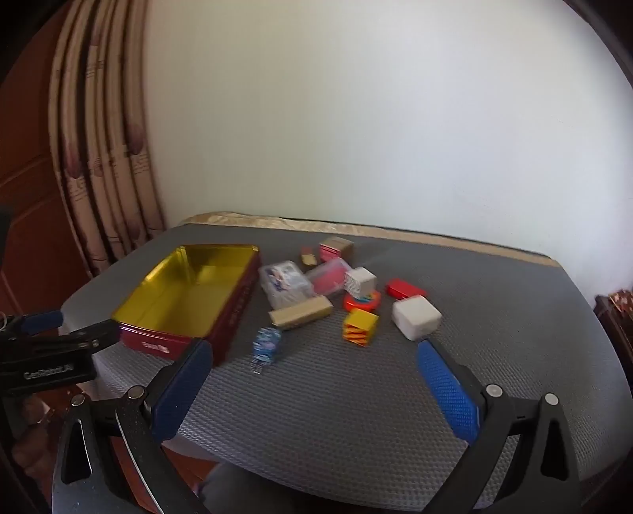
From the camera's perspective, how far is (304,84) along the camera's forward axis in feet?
1.730

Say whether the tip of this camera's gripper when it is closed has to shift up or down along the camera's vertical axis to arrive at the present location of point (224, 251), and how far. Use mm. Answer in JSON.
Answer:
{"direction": "up", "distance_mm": 69}

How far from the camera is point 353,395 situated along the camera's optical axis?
0.234 meters

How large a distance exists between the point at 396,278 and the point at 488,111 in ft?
1.743

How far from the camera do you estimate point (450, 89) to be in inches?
16.62

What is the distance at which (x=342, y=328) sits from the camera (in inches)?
12.69

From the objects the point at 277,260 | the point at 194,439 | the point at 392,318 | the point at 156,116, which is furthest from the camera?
the point at 156,116

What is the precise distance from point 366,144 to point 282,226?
32.8 cm

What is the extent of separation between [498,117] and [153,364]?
0.898 meters

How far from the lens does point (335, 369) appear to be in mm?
267

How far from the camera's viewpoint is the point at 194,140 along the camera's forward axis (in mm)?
684

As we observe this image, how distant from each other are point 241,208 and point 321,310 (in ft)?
1.878

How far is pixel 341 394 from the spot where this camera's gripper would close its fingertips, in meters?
0.147

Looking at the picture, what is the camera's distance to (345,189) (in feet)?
2.165

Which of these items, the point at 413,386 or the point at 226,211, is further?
the point at 226,211

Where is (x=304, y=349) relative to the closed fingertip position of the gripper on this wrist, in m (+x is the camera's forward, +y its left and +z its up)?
(0.166, 0.015, -0.066)

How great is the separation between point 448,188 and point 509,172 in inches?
8.17

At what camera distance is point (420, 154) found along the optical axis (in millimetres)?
552

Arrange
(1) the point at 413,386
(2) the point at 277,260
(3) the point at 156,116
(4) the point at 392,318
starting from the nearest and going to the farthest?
(1) the point at 413,386 → (4) the point at 392,318 → (2) the point at 277,260 → (3) the point at 156,116

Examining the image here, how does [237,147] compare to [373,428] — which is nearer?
[373,428]

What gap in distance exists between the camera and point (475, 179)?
532 millimetres

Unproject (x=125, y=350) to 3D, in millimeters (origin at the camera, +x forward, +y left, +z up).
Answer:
(265, 283, -122)

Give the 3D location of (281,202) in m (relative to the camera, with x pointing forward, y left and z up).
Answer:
(0.730, 0.105, 0.205)

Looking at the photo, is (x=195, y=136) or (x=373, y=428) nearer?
(x=373, y=428)

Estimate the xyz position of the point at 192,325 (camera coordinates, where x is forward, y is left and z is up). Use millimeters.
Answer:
(332, 188, -87)

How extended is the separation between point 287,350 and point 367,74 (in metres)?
0.658

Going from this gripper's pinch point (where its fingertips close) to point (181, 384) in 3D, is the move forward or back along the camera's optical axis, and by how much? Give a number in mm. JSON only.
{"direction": "back", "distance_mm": 57}
